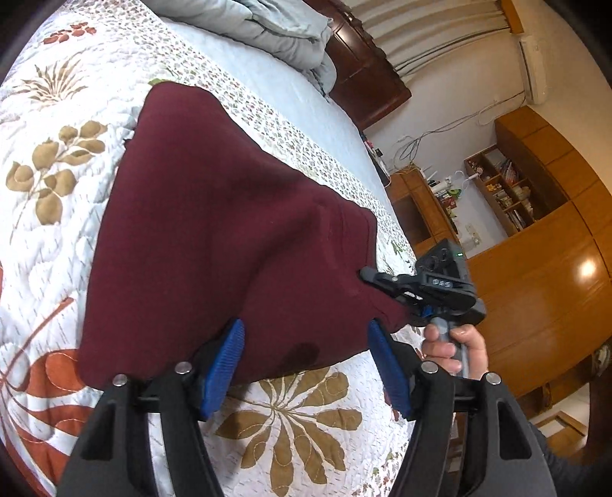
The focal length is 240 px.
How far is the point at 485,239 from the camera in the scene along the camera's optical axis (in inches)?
72.17

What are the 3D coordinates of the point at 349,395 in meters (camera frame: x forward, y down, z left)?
(0.179, 0.118, -0.037)

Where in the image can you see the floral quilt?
(57, 229)

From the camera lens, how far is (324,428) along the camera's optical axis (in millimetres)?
138

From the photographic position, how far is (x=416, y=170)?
1982 millimetres

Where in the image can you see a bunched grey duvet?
[275,27]

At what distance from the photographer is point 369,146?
1.652 metres

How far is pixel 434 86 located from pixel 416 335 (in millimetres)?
2037

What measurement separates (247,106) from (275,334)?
357 mm

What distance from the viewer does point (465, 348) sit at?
209 mm

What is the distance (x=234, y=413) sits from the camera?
10.0cm

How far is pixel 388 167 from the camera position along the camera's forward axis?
2044mm

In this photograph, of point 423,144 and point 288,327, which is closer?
point 288,327

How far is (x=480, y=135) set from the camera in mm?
1729

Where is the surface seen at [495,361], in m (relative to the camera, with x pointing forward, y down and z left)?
(1.079, 0.679, -1.269)

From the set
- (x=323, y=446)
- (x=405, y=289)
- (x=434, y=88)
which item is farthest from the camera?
(x=434, y=88)

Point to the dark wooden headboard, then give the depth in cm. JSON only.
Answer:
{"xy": [367, 77], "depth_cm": 124.6}

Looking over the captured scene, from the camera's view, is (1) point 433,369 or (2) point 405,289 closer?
(1) point 433,369

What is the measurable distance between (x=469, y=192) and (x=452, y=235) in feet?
3.301

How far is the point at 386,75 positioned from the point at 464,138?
118.3 centimetres
